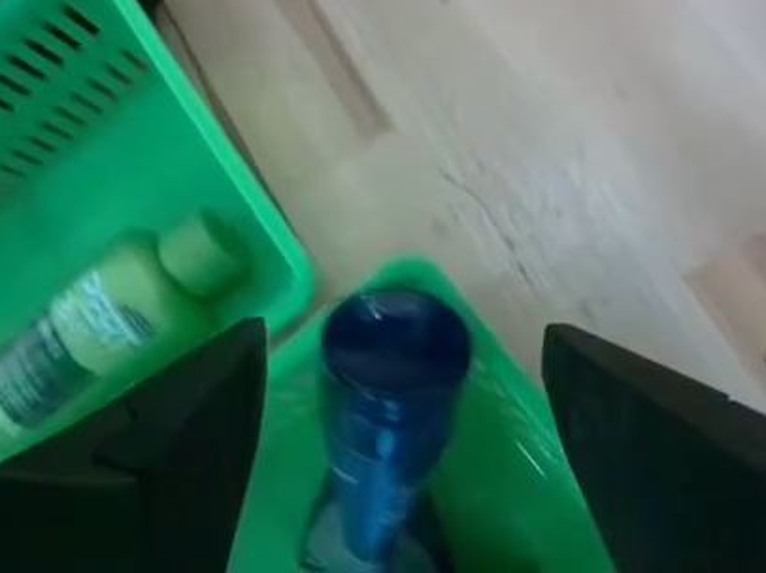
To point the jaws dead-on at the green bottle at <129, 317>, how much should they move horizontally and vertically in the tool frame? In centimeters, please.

left by 7.3 centimeters, down by 2.4 centimeters

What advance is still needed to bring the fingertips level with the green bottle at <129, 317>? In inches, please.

2.2 inches

